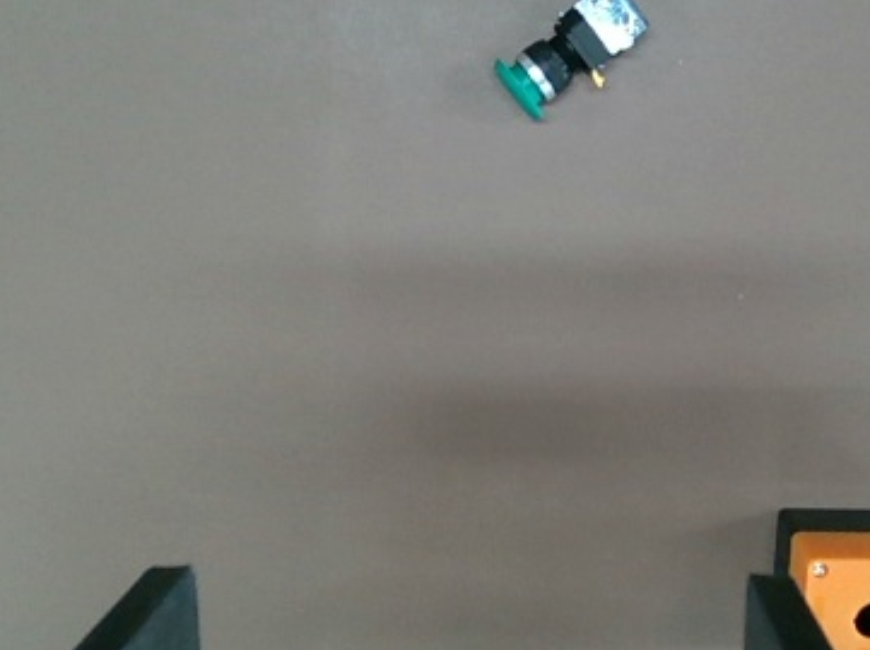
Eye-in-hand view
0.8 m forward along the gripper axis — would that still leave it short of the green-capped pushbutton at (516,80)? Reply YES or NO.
NO

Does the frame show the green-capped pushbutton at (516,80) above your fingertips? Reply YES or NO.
YES

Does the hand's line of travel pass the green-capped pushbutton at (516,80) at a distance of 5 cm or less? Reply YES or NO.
NO

